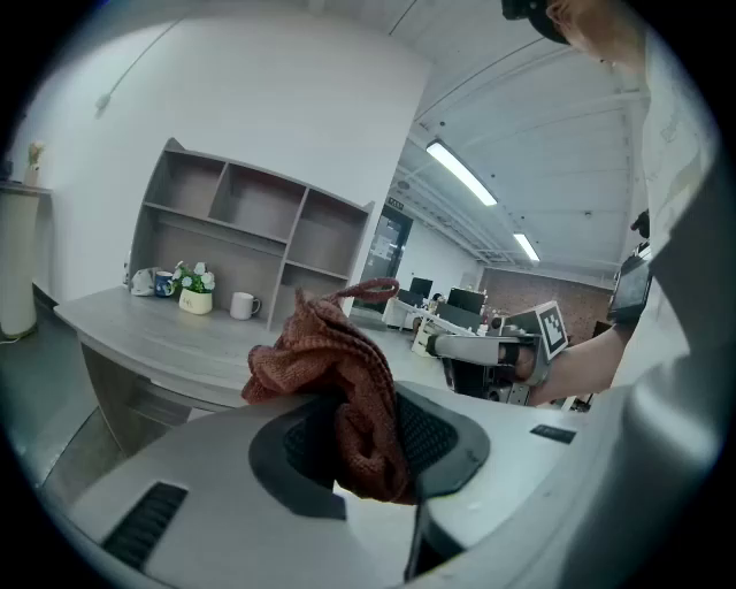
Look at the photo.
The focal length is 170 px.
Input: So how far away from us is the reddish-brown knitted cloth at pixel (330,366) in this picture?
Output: About 3.1 in.
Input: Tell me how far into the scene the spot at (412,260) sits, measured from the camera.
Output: About 155.4 in.
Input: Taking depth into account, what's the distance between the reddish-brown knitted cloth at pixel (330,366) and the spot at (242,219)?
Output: About 31.3 in.
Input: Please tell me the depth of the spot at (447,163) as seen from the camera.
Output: About 60.4 in.
